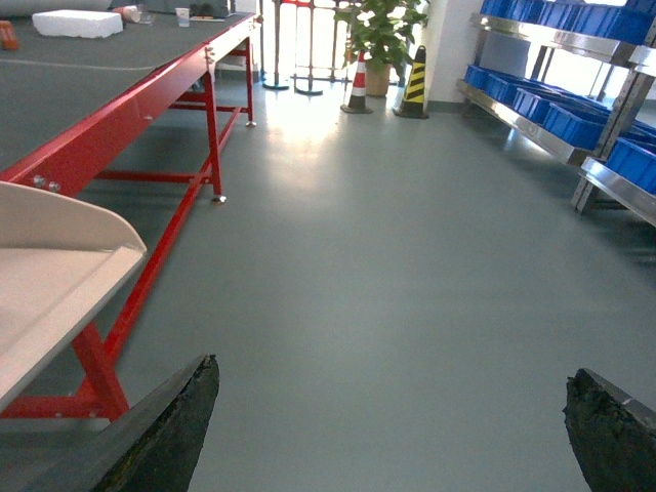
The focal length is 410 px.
the point at [622, 148] vs the point at [128, 423] nearer	The point at [128, 423]
the point at [625, 39] vs the point at [616, 426] nearer	The point at [616, 426]
the point at [186, 444] vs the point at [597, 36] nearer	The point at [186, 444]
camera depth of the point at [131, 261]	305 millimeters
distance the point at [625, 39] to the point at [616, 426]	2721 millimeters
Euclidean distance the point at [128, 423] to the point at [131, 261]	258 millimeters
